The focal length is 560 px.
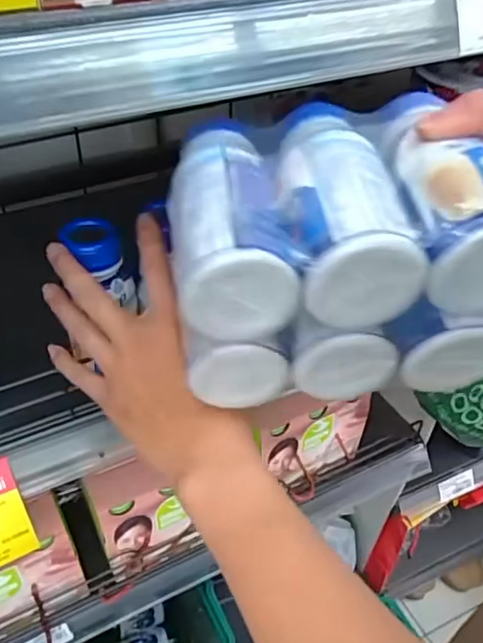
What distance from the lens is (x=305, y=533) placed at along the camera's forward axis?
10.71 inches

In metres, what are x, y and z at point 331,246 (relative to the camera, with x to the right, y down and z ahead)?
(0.039, -0.032, 0.252)

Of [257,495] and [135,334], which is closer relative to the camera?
[257,495]

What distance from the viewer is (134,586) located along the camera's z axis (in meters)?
0.654

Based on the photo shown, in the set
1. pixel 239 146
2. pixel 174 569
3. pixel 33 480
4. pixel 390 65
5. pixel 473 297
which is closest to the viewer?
pixel 473 297

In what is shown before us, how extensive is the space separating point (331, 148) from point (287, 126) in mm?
47

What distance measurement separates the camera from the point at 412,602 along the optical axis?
48.15 inches

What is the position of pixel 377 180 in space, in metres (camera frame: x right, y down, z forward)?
(0.065, -0.067, 0.282)

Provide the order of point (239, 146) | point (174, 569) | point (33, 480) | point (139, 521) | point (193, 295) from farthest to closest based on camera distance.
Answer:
point (174, 569) → point (139, 521) → point (33, 480) → point (239, 146) → point (193, 295)

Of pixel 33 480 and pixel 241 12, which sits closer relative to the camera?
pixel 241 12

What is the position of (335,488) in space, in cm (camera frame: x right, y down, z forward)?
(13.1, 23.7, 77.9)

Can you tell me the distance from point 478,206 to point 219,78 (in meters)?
0.146

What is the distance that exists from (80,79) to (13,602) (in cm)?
52.5

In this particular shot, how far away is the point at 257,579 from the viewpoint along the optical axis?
0.260 metres

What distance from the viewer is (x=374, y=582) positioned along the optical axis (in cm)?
105.7

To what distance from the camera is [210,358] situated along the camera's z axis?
29.0 centimetres

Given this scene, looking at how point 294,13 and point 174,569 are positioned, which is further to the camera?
point 174,569

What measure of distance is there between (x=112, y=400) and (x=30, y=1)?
219mm

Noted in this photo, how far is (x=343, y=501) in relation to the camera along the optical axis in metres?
0.790

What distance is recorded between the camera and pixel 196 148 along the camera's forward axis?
30.8 cm

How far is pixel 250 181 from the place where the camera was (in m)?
0.292

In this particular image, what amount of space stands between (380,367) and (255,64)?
175 mm

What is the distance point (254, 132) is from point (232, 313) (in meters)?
0.125
